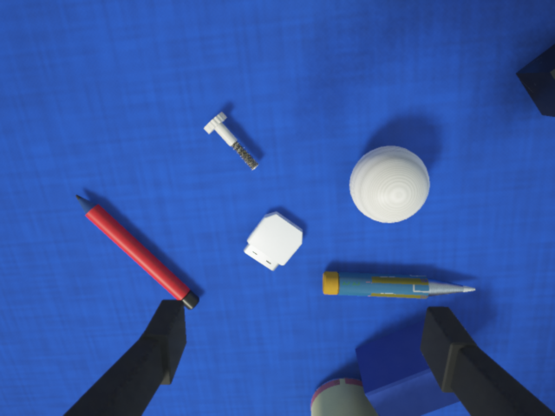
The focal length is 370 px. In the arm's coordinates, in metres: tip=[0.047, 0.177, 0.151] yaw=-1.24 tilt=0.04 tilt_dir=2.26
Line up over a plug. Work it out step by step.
Plug: pixel (274, 240)
Where the gripper would land: (301, 219)
Offset right in the image ~ -0.017 m
Offset up in the image ~ -0.012 m
Image right, in the arm's axes = (cos(yaw), sin(yaw)) = (cos(-1.24), sin(-1.24)) = (0.325, -0.946)
Image up, in the arm's axes = (-sin(yaw), cos(yaw)) = (0.946, 0.325)
Move = offset right * image right + offset up * image up = -0.017 * (0.325, -0.946) + (-0.012) * (0.946, 0.325) = (-0.017, 0.012) m
Target = tip + move = (0.047, 0.177) + (-0.017, 0.012) = (0.030, 0.189) m
Length of the move = sqrt((-0.017)**2 + 0.012**2) = 0.021 m
Already lined up (within 0.02 m)? 0.021 >= 0.02, so no
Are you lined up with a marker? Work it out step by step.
Marker: pixel (387, 285)
Where the gripper would land: (301, 219)
Offset right in the image ~ 0.057 m
Offset up in the image ~ -0.038 m
Image right, in the arm's axes = (cos(yaw), sin(yaw)) = (cos(-1.24), sin(-1.24)) = (0.325, -0.946)
Image up, in the arm's axes = (-sin(yaw), cos(yaw)) = (0.946, 0.325)
Move = offset right * image right + offset up * image up = 0.057 * (0.325, -0.946) + (-0.038) * (0.946, 0.325) = (-0.017, -0.066) m
Target = tip + move = (0.047, 0.177) + (-0.017, -0.066) = (0.030, 0.111) m
Length of the move = sqrt((-0.017)**2 + (-0.066)**2) = 0.068 m
Lined up (within 0.02 m)? 0.068 >= 0.02, so no
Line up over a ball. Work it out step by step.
Ball: pixel (389, 184)
Where the gripper would land: (301, 219)
Offset right in the image ~ 0.042 m
Offset up in the image ~ 0.037 m
Image right, in the arm's axes = (cos(yaw), sin(yaw)) = (cos(-1.24), sin(-1.24)) = (0.325, -0.946)
Image up, in the arm's axes = (-sin(yaw), cos(yaw)) = (0.946, 0.325)
Move = offset right * image right + offset up * image up = 0.042 * (0.325, -0.946) + 0.037 * (0.946, 0.325) = (0.049, -0.028) m
Target = tip + move = (0.047, 0.177) + (0.049, -0.028) = (0.096, 0.149) m
Length of the move = sqrt(0.049**2 + (-0.028)**2) = 0.056 m
Already lined up (within 0.02 m)? 0.056 >= 0.02, so no
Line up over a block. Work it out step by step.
Block: pixel (400, 375)
Where the gripper would land: (301, 219)
Offset right in the image ~ 0.065 m
Offset up in the image ~ -0.086 m
Image right, in the arm's axes = (cos(yaw), sin(yaw)) = (cos(-1.24), sin(-1.24)) = (0.325, -0.946)
Image up, in the arm's axes = (-sin(yaw), cos(yaw)) = (0.946, 0.325)
Move = offset right * image right + offset up * image up = 0.065 * (0.325, -0.946) + (-0.086) * (0.946, 0.325) = (-0.060, -0.089) m
Target = tip + move = (0.047, 0.177) + (-0.060, -0.089) = (-0.013, 0.088) m
Length of the move = sqrt((-0.060)**2 + (-0.089)**2) = 0.107 m
Already lined up (within 0.02 m)? 0.107 >= 0.02, so no
